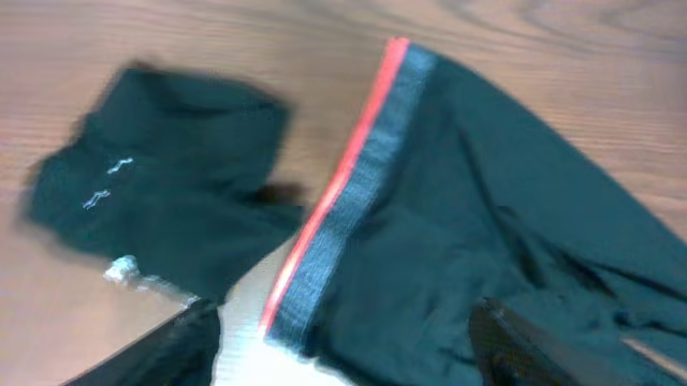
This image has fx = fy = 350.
Does the dark cloth at (148, 192) lie left or right of the jaws?
=> left
How far is it, along the gripper's heading, from the fingertips to the dark cloth at (148, 192)?
=> 20.0 centimetres
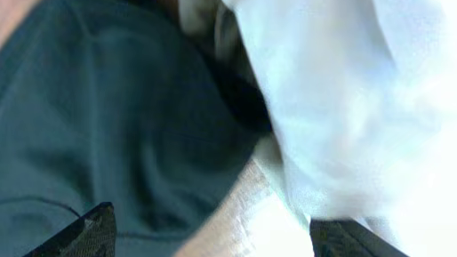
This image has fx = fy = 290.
Does the dark cloth at (103, 124) lie left or right of the jaws?
=> left
How far is it, along the gripper's heading, from the fingertips to the dark cloth at (103, 124)?
=> 6.4 centimetres
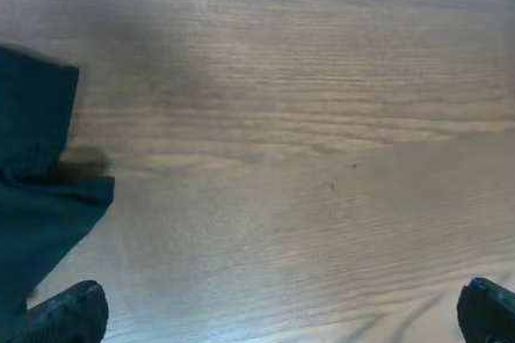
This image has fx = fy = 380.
Does the dark cloth at (1, 217) lie left or right of the jaws?
=> left
How far is it, along the gripper's heading, from the fingertips to the dark cloth at (1, 217)?
=> 14.5 centimetres
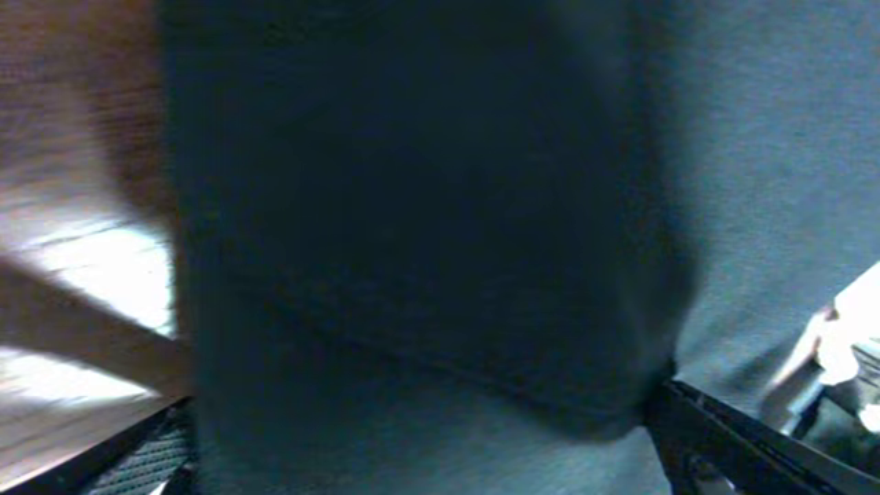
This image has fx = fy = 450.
Does the dark cloth at (530, 162) lie left or right of the jaws?
=> right
How far is it, along the gripper's heading, from the fingertips to the dark cloth at (530, 162)?
=> 2.8 centimetres
